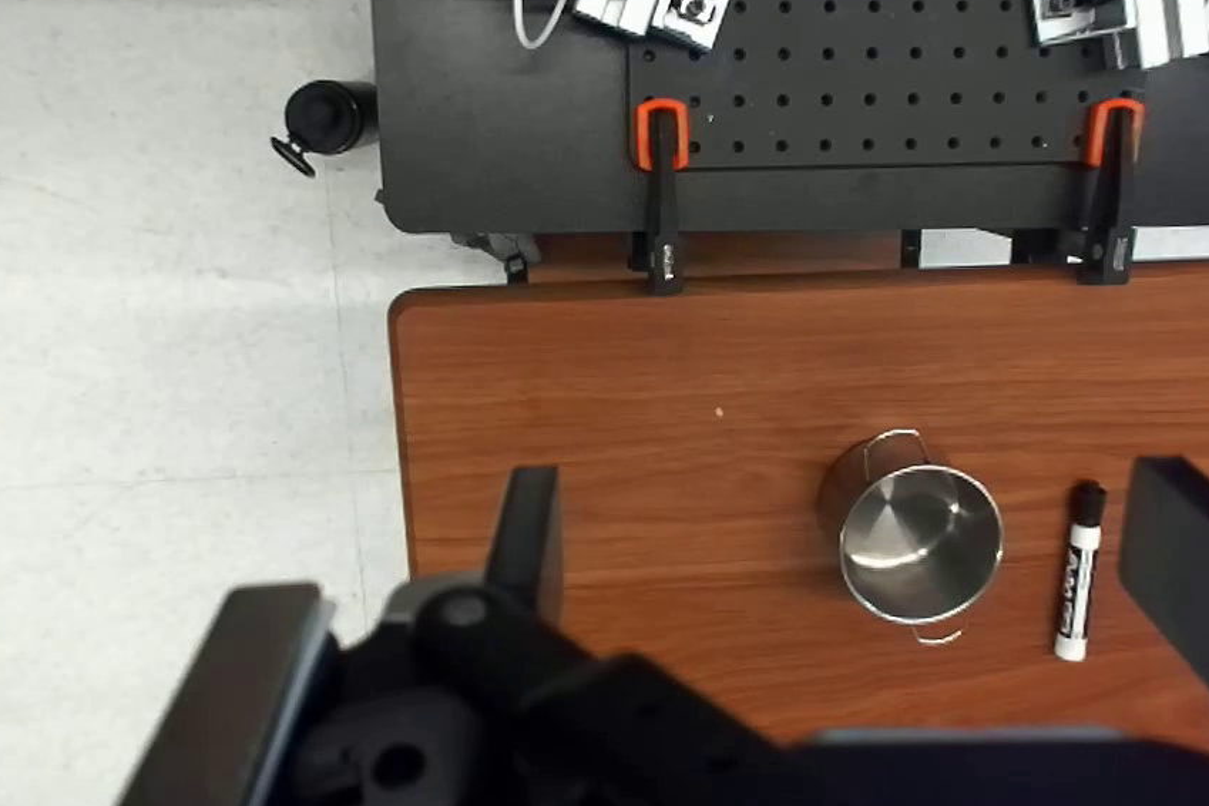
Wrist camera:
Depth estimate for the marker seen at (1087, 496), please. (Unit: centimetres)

68.5 cm

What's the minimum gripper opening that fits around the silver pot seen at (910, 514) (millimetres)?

116 mm

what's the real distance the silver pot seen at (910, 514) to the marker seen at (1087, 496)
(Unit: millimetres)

121 mm

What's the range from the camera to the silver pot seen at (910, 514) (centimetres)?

66.9 cm

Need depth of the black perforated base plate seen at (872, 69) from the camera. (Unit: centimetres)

60.8 cm

